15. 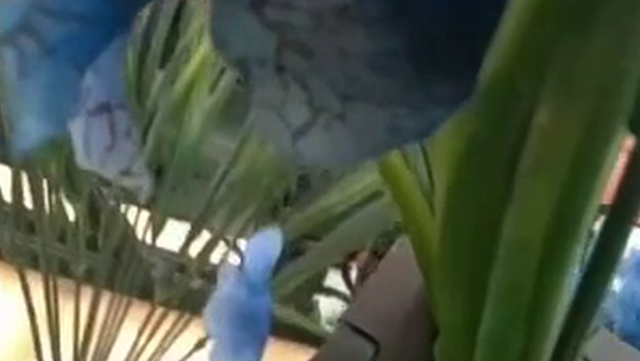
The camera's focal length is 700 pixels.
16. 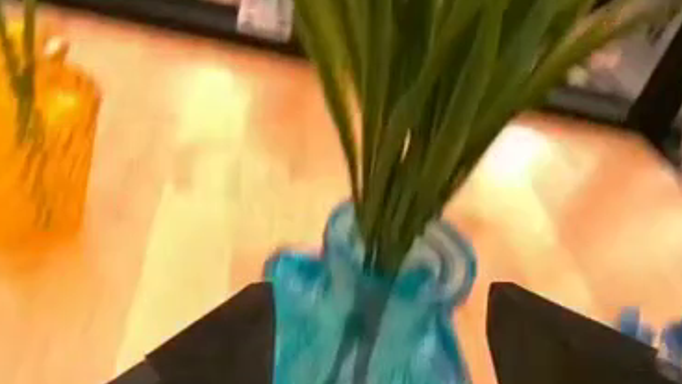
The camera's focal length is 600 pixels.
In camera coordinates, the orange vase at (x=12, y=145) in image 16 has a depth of 27.5 centimetres.
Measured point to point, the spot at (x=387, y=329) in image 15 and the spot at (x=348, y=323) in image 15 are 0.4 centimetres apart.
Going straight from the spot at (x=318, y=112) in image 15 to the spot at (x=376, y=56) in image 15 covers 0.8 centimetres.
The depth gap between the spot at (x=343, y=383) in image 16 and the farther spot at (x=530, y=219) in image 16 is 28.2 centimetres.
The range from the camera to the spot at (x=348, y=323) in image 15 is 7.5 centimetres.
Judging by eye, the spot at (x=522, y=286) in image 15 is 6.4 centimetres from the camera.
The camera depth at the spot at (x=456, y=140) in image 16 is 14.5 centimetres.
